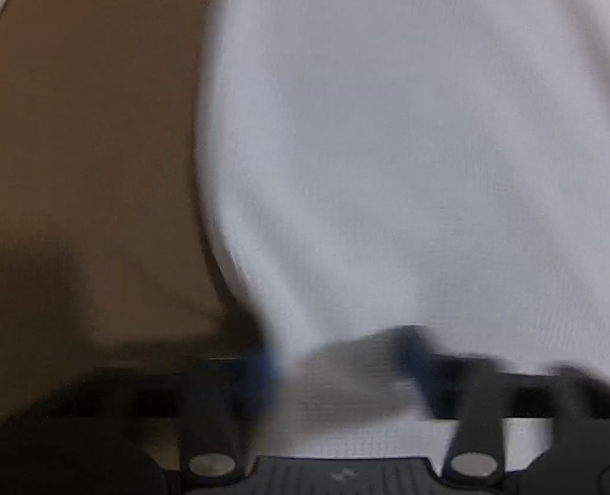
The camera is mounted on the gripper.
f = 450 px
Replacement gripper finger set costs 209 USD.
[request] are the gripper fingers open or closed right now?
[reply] Open, fingers apart
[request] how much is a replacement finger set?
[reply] A replacement gripper finger set costs 209 USD.
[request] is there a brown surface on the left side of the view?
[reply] Yes, there is
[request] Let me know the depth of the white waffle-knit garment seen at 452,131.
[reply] 16.9 centimeters
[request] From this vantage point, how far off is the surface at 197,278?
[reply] 15.6 centimeters
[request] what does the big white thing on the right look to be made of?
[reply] Textured fabric
